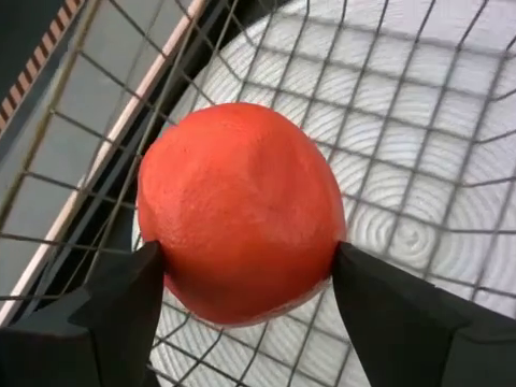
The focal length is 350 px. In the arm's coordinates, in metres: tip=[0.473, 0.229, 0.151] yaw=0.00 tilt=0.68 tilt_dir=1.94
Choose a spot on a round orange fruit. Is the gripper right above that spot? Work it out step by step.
Round orange fruit: pixel (241, 211)
Going straight down, the gripper lands at: (249, 257)
Offset right in the picture ≈ 0.003 m
Offset up in the picture ≈ 0.009 m
Picture right, in the arm's axes = (cos(yaw), sin(yaw)) = (cos(0.00), sin(0.00)) = (1.000, 0.000)
Picture up, in the arm's axes = (-sin(yaw), cos(yaw)) = (0.000, 1.000)
Move = offset right · picture right + offset up · picture up = 0.003 · (1.000, 0.000) + 0.009 · (0.000, 1.000) = (0.003, 0.009) m
Goal = tip + move = (0.473, 0.229) + (0.003, 0.009) = (0.476, 0.238) m
Length of the move = √(0.003² + 0.009²) = 0.009 m
Lined up (within 0.02 m)? 0.009 < 0.02, so yes
